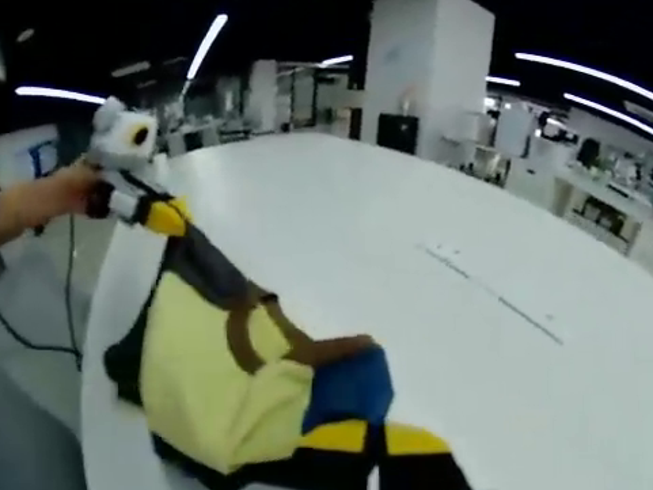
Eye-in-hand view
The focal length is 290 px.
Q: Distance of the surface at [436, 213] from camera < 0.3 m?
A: No
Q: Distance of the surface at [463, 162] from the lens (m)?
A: 2.682 m
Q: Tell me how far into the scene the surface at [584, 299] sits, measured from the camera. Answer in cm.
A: 34.1 cm
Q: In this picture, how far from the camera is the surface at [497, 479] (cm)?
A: 14.2 cm
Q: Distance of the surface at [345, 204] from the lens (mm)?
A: 651 mm
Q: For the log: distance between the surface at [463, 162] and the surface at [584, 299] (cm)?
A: 271.8 cm
